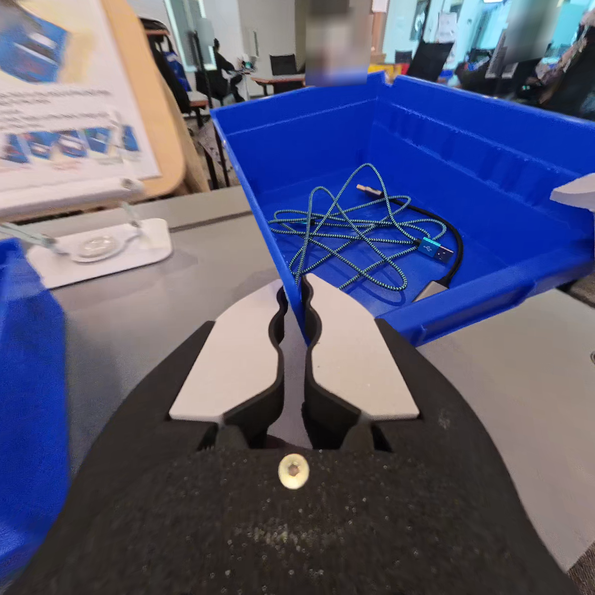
Along the viewing direction, how far away is pixel column 278, row 381 (mm)? Tell me briefly. -> Estimated at 71 mm.
i need the depth for pixel column 385, row 376
Answer in mm. Tell me briefly. -> Estimated at 73 mm.
Determine whether pixel column 107, row 42 or pixel column 523, row 186 is closer to the camera. Tell me briefly. -> Pixel column 523, row 186 is nearer the lens.
how far is it pixel column 232, row 418 to pixel column 95, row 353
Answer in mm. Tell me briefly. -> Roughly 313 mm in a straight line.
How far is pixel column 238, row 41 from me, looking through this camera (mm)? Tell me briefly. -> It's roughly 4955 mm from the lens.
